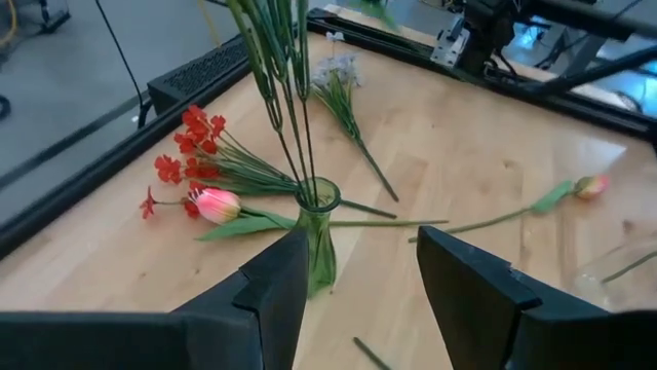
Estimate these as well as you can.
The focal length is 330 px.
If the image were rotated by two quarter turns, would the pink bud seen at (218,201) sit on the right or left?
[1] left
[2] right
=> 2
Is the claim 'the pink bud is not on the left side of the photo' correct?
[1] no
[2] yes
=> 1
